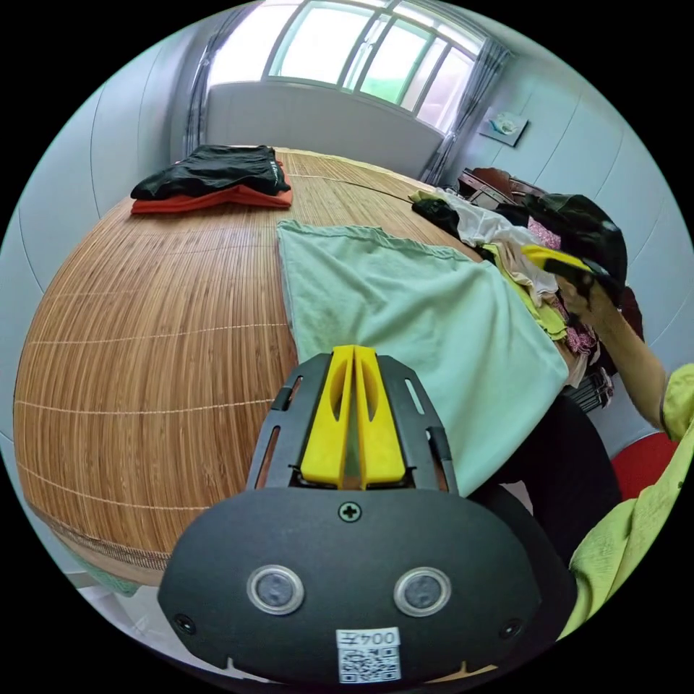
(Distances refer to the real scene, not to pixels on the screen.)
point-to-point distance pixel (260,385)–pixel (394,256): 25.4 centimetres
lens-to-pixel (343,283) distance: 20.5 centimetres
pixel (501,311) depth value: 30.7 centimetres
